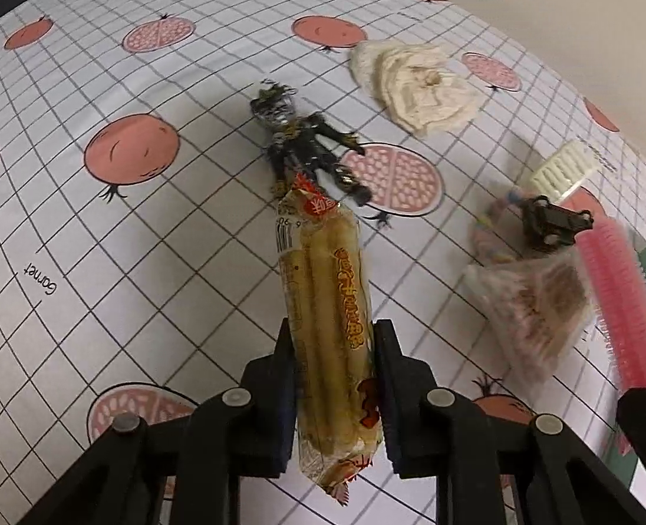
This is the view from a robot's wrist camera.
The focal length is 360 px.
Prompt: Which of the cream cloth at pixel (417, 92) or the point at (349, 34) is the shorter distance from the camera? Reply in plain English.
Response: That's the cream cloth at pixel (417, 92).

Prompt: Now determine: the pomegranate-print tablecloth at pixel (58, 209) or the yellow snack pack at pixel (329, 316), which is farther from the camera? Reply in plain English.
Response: The pomegranate-print tablecloth is more distant.

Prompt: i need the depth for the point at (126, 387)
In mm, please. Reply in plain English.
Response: Approximately 158mm.

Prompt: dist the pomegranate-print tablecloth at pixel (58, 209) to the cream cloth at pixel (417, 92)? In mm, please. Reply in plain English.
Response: Estimated: 261mm.

